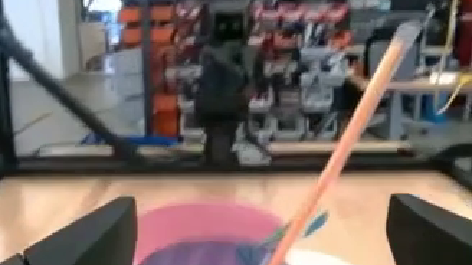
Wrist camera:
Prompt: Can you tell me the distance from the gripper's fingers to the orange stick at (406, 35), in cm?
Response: 19.6

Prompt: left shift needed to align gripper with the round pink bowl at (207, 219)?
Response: Yes

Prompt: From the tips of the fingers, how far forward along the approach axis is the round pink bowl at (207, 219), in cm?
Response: 31.2

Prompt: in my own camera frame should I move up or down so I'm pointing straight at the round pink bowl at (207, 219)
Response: down

